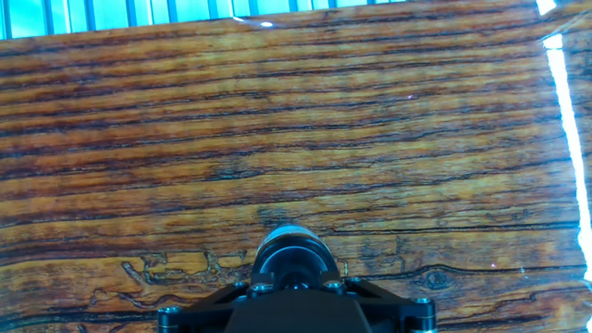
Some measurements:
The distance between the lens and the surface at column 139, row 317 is 0.406 metres.
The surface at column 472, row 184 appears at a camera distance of 0.431 metres.
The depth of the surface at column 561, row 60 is 0.442 metres.
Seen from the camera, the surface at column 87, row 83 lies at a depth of 0.411 metres.
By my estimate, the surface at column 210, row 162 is 0.416 metres from the camera.
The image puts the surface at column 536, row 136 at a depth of 0.437 metres.
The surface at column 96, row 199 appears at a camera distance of 0.408 metres.
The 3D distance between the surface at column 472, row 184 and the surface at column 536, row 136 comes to 0.085 metres.
